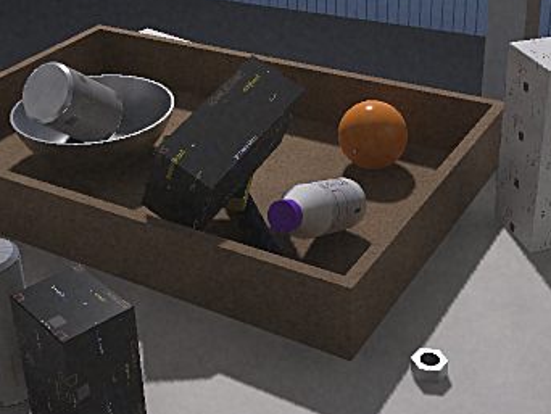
**What's the extra depth of pixel (495,92) beyond pixel (310,326)?**
approximately 1.498 m

**I need to know if pixel (102,81) is closer than 3 m to the camera.**
yes

**ok so pixel (381,195) and the nut at (429,366), which one is further away from the camera in this shot**
pixel (381,195)

**What is the distance between the camera and the box at (221,145)?**
approximately 0.859 m

**Tell me how far it is between the nut at (429,366) and the box at (221,145).**
approximately 0.267 m

